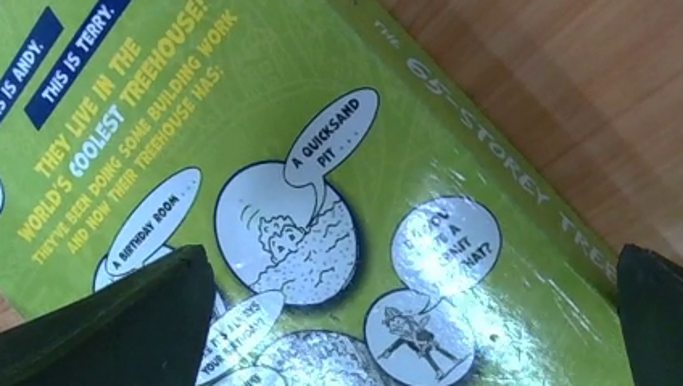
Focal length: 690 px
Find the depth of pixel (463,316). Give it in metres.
around 0.155 metres
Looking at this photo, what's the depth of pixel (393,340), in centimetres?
around 16.4 centimetres
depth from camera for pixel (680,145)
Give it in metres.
around 0.146 metres
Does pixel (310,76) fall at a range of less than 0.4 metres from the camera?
yes
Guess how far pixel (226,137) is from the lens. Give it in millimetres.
around 163 millimetres
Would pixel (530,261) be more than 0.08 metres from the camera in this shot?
yes
